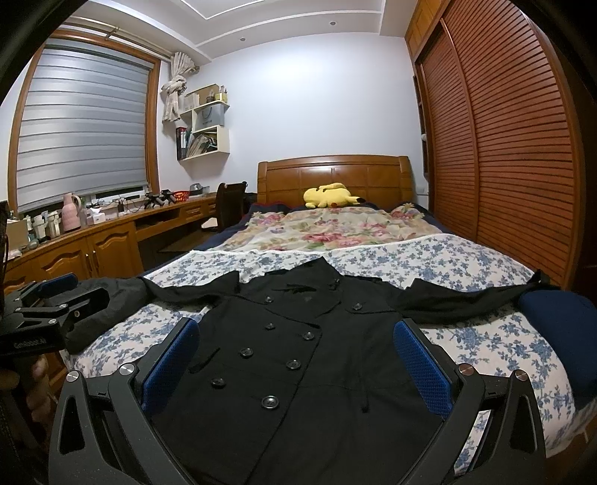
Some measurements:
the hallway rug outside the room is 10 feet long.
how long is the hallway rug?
the hallway rug is 10 feet long.

Estimate the distance from the camera to the table @ (112, 228).
1.01 metres

From the camera's point of view, is the blue-flowered sheet @ (429, 261) or the rose-print quilt @ (336, 228) farther away?
The rose-print quilt

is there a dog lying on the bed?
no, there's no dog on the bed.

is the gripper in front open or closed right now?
the gripper is open.

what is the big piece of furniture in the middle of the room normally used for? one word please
sleeping

